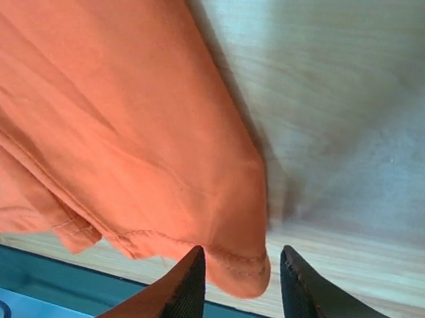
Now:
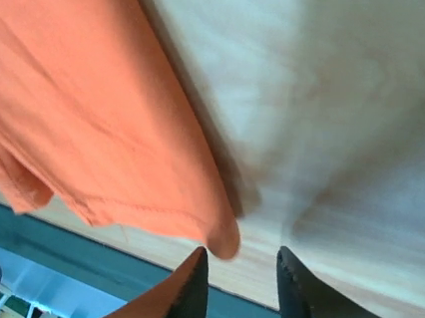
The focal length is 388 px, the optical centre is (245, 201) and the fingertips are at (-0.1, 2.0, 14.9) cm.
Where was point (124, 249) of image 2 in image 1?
[142, 281]
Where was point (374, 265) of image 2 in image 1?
[376, 274]
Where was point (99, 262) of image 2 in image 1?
[113, 295]
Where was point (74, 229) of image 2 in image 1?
[90, 267]
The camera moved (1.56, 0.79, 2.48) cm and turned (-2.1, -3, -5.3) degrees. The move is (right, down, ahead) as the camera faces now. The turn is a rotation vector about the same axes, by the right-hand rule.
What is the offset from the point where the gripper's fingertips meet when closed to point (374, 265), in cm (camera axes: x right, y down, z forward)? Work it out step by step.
In image 1: (376, 274)
Lens distortion: small
Without the rotation = (376, 274) rotated by (2.1, 3, 5.3) degrees = (391, 273)
Disparity in x = 391 - 374 = 17 px
Pixels from centre = 391 - 245 = 146 px
Depth = (focal length × move right - pixels from centre × move ahead) / disparity = (388 × 1.56 - 146 × 2.48) / 17 = (605.28 - 362.08) / 17 = 243.2 / 17 = 14.3 cm
Right of the camera = (x - centre x) × depth / focal length = (374 - 245) × 14.3 / 388 = 4.8 cm
Down from the camera = (y - centre y) × depth / focal length = (265 - 201) × 14.3 / 388 = 2.4 cm
From the fingertips = (right, down, depth) - fingertips = (4.8, 2.4, 14.3) - (-0.1, 2.0, 14.9) = (4.9, 0.4, -0.6) cm
Would the fingertips close on that exact spot? maybe
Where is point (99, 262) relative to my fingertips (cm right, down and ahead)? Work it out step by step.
In image 1: (113, 295)
Lens distortion: small
Without the rotation = (113, 295) rotated by (2.1, 3, 5.3) degrees = (129, 267)
Disparity in x = 129 - 99 = 30 px
Pixels from centre = 129 - 245 = -116 px
Depth = (focal length × move right - pixels from centre × move ahead) / disparity = (388 × 1.56 - (-116) × 2.48) / 30 = (605.28 - (-287.68)) / 30 = 892.96 / 30 = 29.8 cm
Right of the camera = (x - centre x) × depth / focal length = (99 - 245) × 29.8 / 388 = -11.2 cm
Down from the camera = (y - centre y) × depth / focal length = (262 - 201) × 29.8 / 388 = 4.7 cm
From the fingertips = (right, down, depth) - fingertips = (-11.2, 4.7, 29.8) - (-0.1, 2.0, 14.9) = (-11.1, 2.7, 14.9) cm
Would the fingertips close on that exact spot? no
